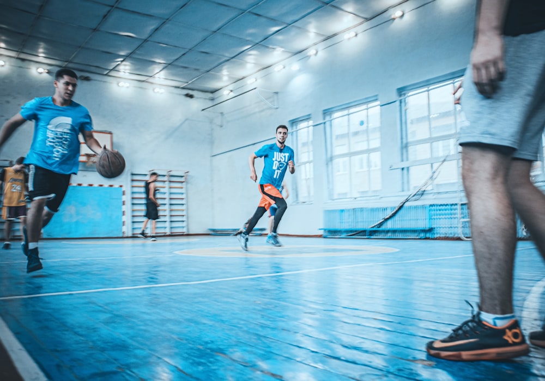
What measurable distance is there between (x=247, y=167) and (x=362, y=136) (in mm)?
4756

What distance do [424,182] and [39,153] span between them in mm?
7365

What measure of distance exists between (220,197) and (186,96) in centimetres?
400

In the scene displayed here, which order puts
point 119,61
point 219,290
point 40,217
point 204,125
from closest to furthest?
point 219,290 < point 40,217 < point 119,61 < point 204,125

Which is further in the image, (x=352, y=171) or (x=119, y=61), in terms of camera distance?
(x=119, y=61)

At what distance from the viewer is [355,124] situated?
1056 cm

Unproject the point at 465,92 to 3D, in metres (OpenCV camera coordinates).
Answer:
(0.58, -0.29, 1.25)

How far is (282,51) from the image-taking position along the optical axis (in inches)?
475

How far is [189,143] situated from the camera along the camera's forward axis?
15555 millimetres

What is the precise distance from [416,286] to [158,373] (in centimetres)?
162

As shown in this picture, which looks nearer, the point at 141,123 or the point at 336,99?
the point at 336,99

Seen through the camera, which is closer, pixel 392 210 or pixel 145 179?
pixel 392 210

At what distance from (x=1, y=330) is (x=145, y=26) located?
1036 centimetres

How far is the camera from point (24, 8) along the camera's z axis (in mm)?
9492

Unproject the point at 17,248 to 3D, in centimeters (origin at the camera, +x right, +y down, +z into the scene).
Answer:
(-452, 102, 738)

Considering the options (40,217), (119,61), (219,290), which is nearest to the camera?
(219,290)

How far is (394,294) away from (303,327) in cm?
78

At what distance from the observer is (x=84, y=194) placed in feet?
43.7

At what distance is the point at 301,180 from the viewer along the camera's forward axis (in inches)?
480

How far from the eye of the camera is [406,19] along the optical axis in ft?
30.1

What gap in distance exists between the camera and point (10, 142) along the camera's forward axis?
12.2 m

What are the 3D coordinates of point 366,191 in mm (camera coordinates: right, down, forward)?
(2315, 13, 10273)

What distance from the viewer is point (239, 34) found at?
10.9 meters
